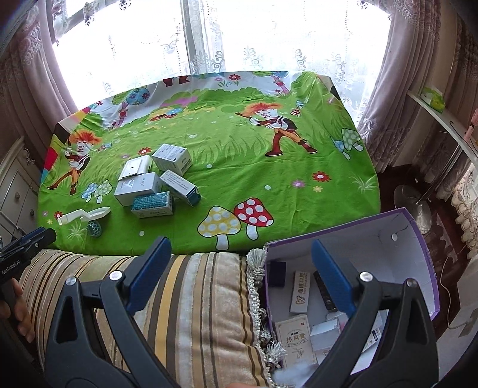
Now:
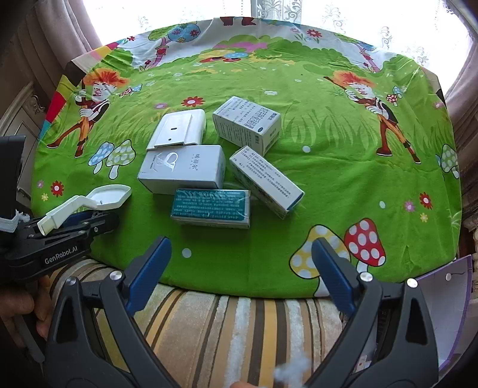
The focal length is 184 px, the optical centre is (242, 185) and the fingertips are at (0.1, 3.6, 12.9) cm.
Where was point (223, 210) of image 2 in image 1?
[156, 202]
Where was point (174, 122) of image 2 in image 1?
[132, 164]
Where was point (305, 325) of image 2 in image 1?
[201, 263]
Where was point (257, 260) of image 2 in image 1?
[178, 230]
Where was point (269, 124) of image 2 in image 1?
[179, 155]
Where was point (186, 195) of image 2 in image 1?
[138, 199]
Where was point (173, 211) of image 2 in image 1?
[132, 207]
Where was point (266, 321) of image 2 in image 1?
[174, 262]
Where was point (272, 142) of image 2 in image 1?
[186, 166]
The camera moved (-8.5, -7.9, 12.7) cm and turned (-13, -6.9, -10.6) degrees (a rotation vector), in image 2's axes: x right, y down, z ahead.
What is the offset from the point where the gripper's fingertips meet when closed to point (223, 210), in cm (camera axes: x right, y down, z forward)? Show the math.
Same point in image 1: (156, 202)
Lens distortion: small
With the camera's turn undone = (156, 202) rotated by (13, 6.9, 10.6) degrees = (183, 147)
Disparity in y = 147 − 210 = -63 px
Pixels from centre = 147 − 185 = -38 px
Depth = (focal length × move down − pixels from centre × move ahead) ÷ disparity = (184 × (-7.9) − (-38) × 12.7) ÷ (-63) = (-1453.6 − (-482.6)) ÷ (-63) = -971 ÷ (-63) = 15.4 cm
Right of the camera = (x − centre x) × depth ÷ focal length = (223 − 242) × 15.4 ÷ 184 = -1.6 cm
Down from the camera = (y − centre y) × depth ÷ focal length = (210 − 185) × 15.4 ÷ 184 = 2.1 cm
Offset = (right, down, depth) − fingertips = (-1.6, 2.1, 15.4) − (0.1, 3.6, 12.9) = (-1.7, -1.5, 2.5) cm
Between the fingers? no
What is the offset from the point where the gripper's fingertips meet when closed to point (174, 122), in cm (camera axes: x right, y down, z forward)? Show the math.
Same point in image 1: (132, 164)
Lens distortion: too large to triangulate
Depth by eye ≈ 20.1 cm
Right of the camera ≈ -8.1 cm
Down from the camera ≈ -7.5 cm
Offset = (right, down, depth) − fingertips = (-8.1, -7.5, 20.1) − (0.1, 3.6, 12.9) = (-8.2, -11.1, 7.2) cm
Between the fingers? no
